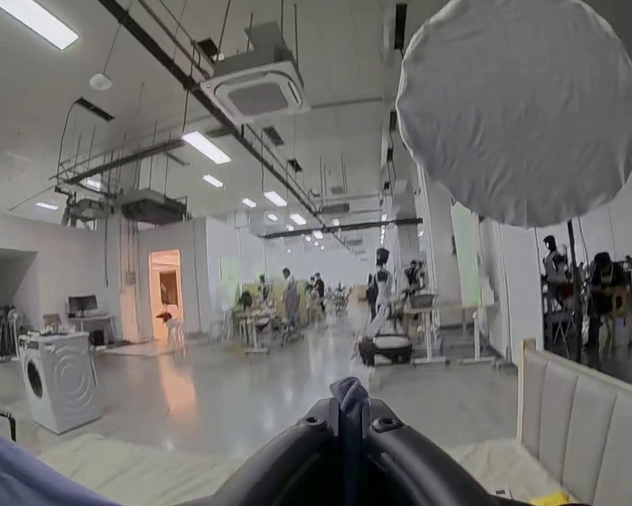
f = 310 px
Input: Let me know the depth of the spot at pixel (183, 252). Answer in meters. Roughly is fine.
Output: Depth: 7.43 meters.
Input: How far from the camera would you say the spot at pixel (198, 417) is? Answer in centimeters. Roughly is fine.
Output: Approximately 263 centimeters.
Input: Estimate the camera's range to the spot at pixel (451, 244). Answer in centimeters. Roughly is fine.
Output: Approximately 550 centimeters.
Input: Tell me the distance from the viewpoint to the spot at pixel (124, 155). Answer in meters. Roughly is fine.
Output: Somewhere near 7.02 meters.
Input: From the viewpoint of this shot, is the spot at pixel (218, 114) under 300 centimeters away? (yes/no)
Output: No
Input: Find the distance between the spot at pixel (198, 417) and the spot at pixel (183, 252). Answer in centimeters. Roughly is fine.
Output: roughly 550 centimeters
